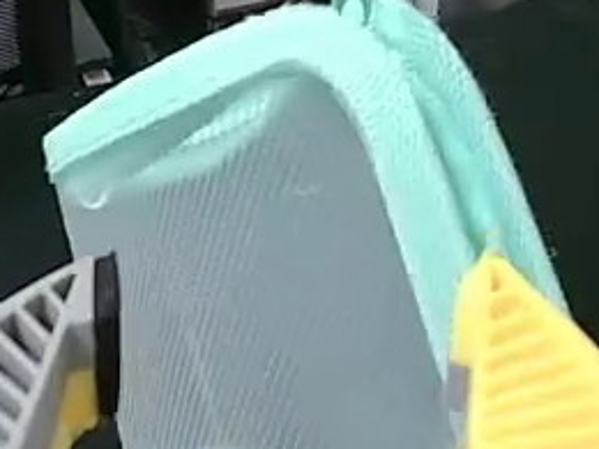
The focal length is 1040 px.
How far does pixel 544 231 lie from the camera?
0.47m

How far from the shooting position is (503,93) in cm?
56.5

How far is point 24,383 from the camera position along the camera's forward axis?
0.356 feet

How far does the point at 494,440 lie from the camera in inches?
4.25

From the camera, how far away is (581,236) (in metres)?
0.47

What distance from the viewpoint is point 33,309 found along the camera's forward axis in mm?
121
